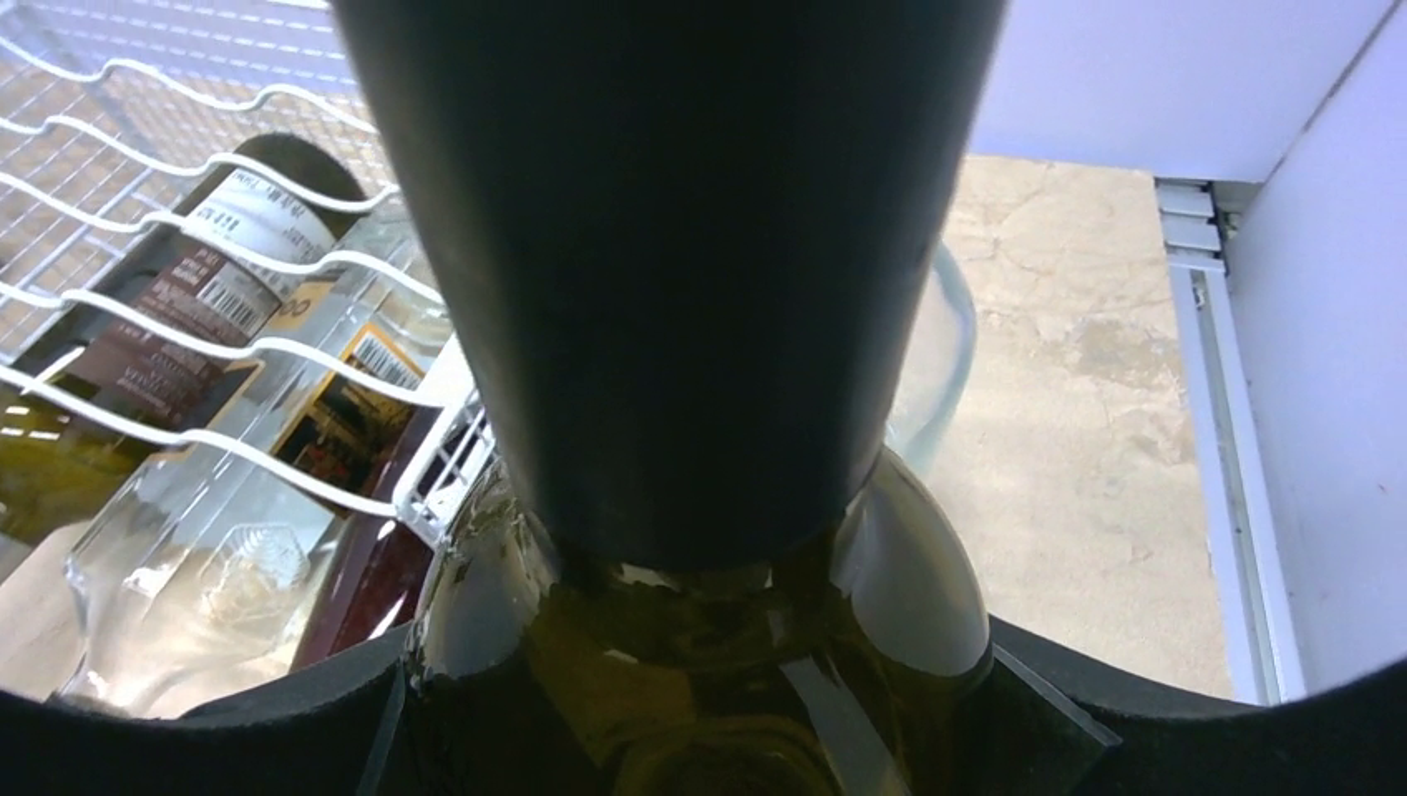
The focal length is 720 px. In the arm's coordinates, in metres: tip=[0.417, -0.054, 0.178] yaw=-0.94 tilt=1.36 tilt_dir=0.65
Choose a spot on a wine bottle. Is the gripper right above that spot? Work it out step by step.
Wine bottle: at (203, 551)
Spot straight below the gripper: (732, 746)
Gap right in the picture ≈ -0.187 m
Gap up in the picture ≈ 0.054 m
Picture right, in the arm's axes = (cos(yaw), sin(yaw)) = (cos(-0.94), sin(-0.94)) = (0.590, -0.808)
Picture up, in the arm's axes = (-sin(yaw), cos(yaw)) = (0.808, 0.590)
Move = gap right · picture right + gap up · picture up = -0.187 · (0.590, -0.808) + 0.054 · (0.808, 0.590) = (-0.067, 0.183) m
New position = tip + move = (0.417, -0.054) + (-0.067, 0.183) = (0.350, 0.129) m
Length of the move = √((-0.067)² + 0.183²) = 0.195 m
Lined up (within 0.02 m)? 0.195 ≥ 0.02, so no
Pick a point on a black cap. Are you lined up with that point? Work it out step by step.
Black cap: at (676, 161)
Spot straight below the gripper: (732, 746)
Gap right in the picture ≈ 0.005 m (measured in the arm's xy plane; from this camera angle, the point appears left of the landing spot)
Gap up in the picture ≈ -0.021 m (measured in the arm's xy plane; from this camera angle, the point appears above the landing spot)
Picture right, in the arm's axes = (cos(yaw), sin(yaw)) = (cos(-0.94), sin(-0.94)) = (0.590, -0.808)
Picture up, in the arm's axes = (-sin(yaw), cos(yaw)) = (0.808, 0.590)
Move = gap right · picture right + gap up · picture up = 0.005 · (0.590, -0.808) + (-0.021) · (0.808, 0.590) = (-0.014, -0.016) m
New position = tip + move = (0.417, -0.054) + (-0.014, -0.016) = (0.403, -0.070) m
Length of the move = √((-0.014)² + (-0.016)²) = 0.021 m
Lined up (within 0.02 m)? 0.021 ≥ 0.02, so no
